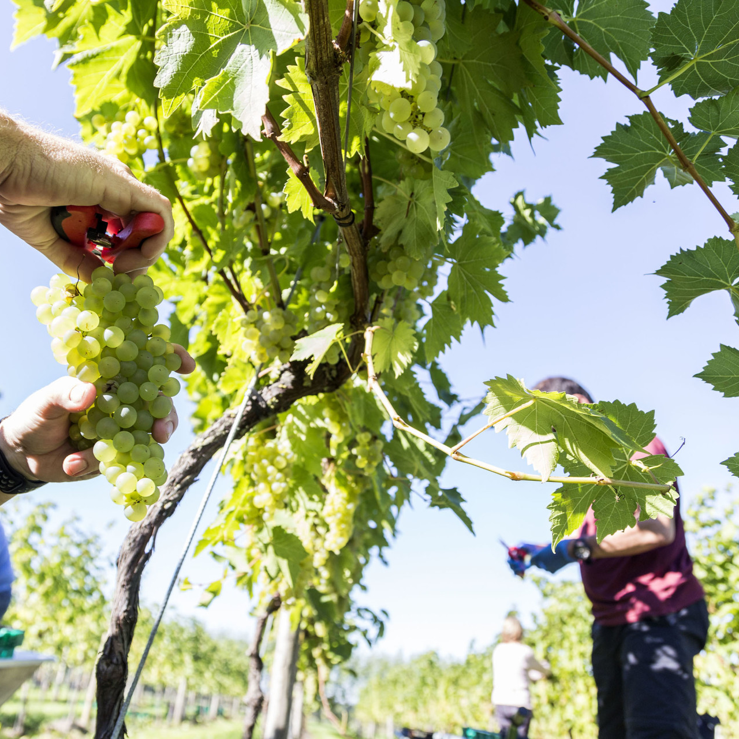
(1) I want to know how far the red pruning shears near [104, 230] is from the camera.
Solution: The depth is 58.8 centimetres.
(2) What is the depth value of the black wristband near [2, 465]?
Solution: Roughly 64.0 centimetres from the viewpoint.
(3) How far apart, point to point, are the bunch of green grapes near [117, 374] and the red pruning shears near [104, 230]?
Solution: 12.0 centimetres
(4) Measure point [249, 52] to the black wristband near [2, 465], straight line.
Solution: About 38.9 centimetres apart.
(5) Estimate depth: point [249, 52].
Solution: Somewhere near 52.2 centimetres.
